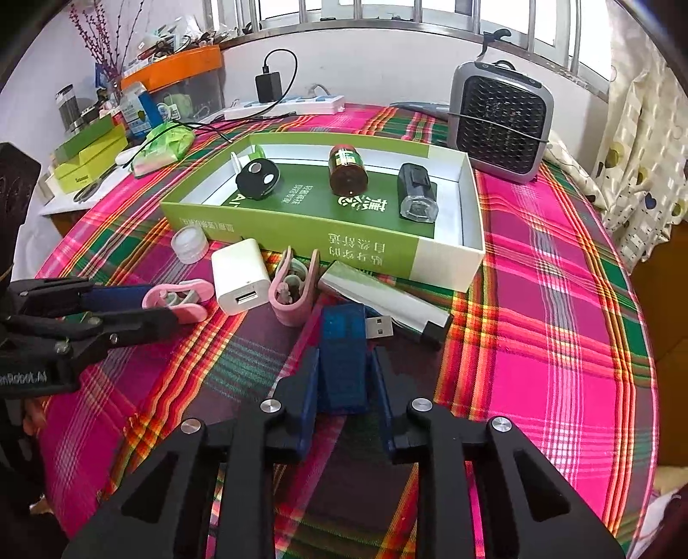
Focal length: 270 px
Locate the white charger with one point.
(240, 275)

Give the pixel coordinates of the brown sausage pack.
No brown sausage pack visible

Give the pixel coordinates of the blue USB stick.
(344, 339)

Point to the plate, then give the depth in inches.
Plate not found

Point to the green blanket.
Not found

